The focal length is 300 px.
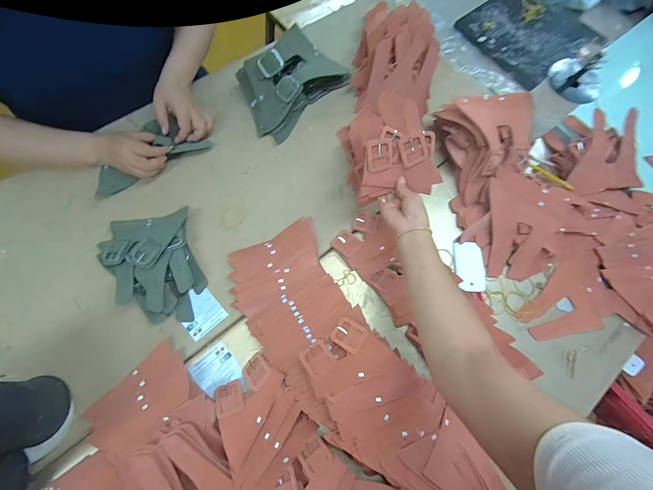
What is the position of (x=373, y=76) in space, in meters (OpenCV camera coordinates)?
(0.103, -0.368, 0.653)

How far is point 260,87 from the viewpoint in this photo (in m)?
0.65

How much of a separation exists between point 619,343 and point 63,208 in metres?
1.11

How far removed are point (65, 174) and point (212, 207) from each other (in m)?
0.28

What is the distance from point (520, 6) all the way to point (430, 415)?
105.4 centimetres

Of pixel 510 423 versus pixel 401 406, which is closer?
pixel 510 423

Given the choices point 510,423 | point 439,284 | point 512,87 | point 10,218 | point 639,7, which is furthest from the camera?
point 639,7

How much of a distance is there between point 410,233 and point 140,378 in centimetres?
50.8

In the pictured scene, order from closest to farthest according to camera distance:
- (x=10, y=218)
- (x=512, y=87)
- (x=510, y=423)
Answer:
(x=510, y=423), (x=10, y=218), (x=512, y=87)

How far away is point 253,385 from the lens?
0.50m

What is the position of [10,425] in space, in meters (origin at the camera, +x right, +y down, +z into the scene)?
(-0.401, 0.229, 0.381)

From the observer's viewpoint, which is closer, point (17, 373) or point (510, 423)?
point (510, 423)

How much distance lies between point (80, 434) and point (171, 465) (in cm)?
16.2

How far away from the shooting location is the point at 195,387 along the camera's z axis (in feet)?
1.66

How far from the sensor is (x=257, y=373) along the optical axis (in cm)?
50.8

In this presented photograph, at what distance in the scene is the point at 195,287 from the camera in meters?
0.56

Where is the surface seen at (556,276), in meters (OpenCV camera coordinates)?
(0.466, 0.064, 0.607)

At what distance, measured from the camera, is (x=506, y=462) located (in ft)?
0.81

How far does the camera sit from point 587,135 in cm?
64.1

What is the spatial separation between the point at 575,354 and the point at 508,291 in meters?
0.16

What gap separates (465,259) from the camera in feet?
2.00

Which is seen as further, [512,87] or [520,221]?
[512,87]

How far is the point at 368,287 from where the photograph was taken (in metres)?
0.59
